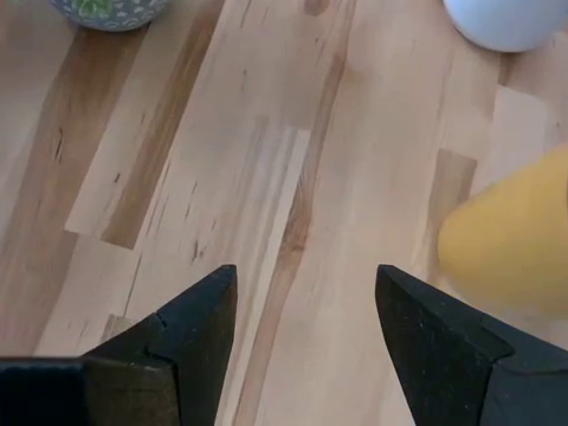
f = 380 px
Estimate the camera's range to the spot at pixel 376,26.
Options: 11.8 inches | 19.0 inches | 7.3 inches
11.8 inches

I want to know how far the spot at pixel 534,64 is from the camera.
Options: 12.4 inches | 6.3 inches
12.4 inches

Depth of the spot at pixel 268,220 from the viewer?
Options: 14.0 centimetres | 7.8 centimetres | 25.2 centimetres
25.2 centimetres

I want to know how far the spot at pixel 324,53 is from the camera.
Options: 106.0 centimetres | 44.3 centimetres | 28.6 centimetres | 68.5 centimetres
28.6 centimetres

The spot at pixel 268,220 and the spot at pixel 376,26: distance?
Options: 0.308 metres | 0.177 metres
0.177 metres

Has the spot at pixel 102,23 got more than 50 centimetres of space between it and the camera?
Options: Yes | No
No

